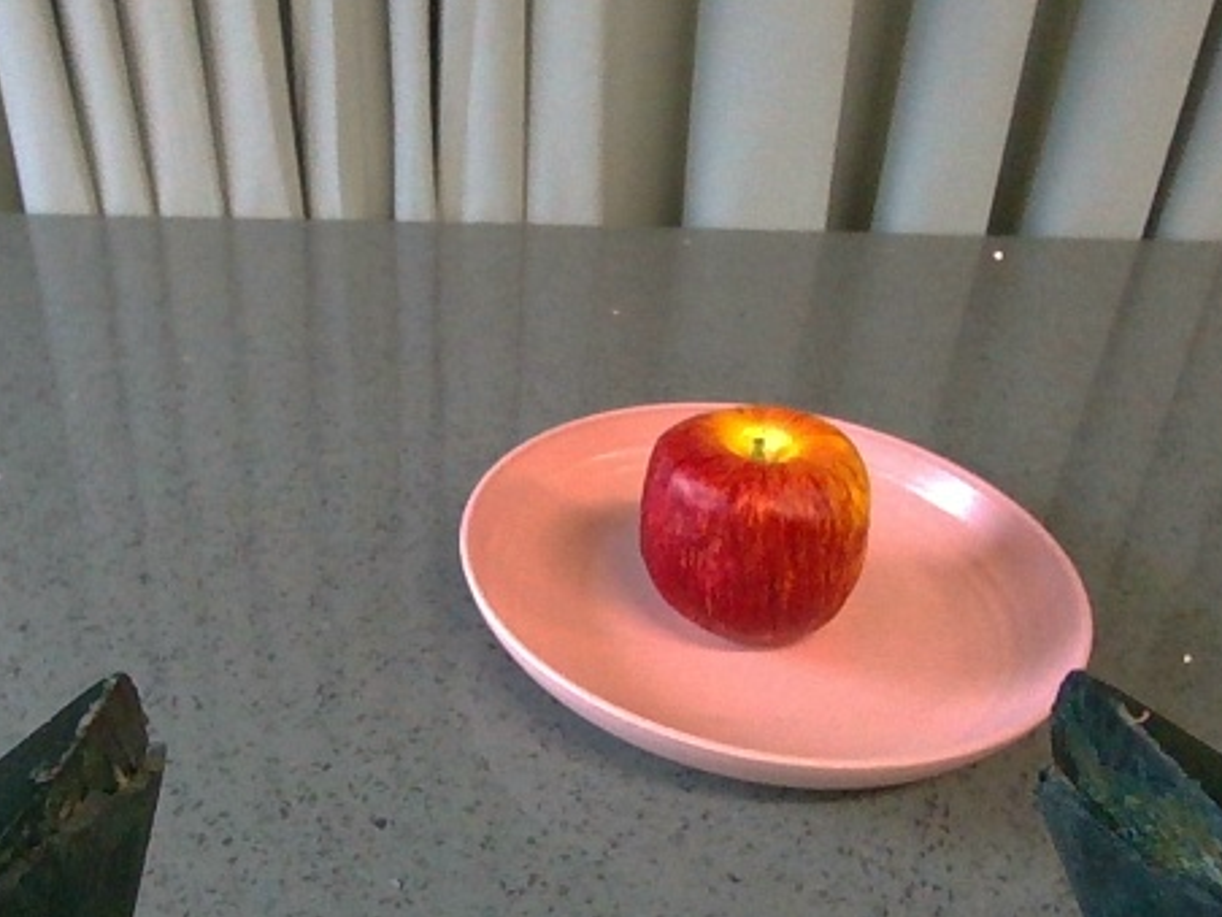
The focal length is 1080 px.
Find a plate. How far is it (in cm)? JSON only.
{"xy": [961, 628], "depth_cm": 34.4}
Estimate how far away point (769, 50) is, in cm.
66.4
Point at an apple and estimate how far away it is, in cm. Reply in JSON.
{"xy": [758, 488], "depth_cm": 30.4}
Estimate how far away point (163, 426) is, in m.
0.471
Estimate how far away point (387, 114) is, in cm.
70.3
